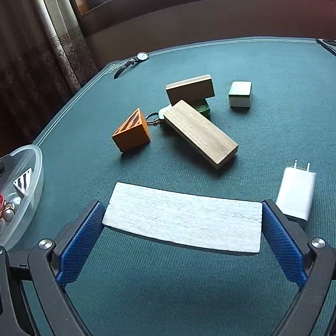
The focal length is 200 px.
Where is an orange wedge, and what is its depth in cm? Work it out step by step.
Location: (132, 131)
Edge pixels: (124, 122), (140, 146)
Apparent size = √((140 − 124)² + (146 − 122)²) = 29 px
True size ≈ 3.7 cm
Depth = focal length × true size ÷ apparent size = 200 × 3.7 ÷ 29 = 25.5 cm
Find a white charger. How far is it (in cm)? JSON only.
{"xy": [295, 193], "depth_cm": 13.5}
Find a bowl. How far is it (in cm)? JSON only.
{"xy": [34, 177], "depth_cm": 21.4}
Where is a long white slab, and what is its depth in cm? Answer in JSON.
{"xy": [185, 220], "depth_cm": 9.8}
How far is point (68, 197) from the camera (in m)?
0.220
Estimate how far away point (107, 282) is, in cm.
13.6
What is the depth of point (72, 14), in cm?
65.0
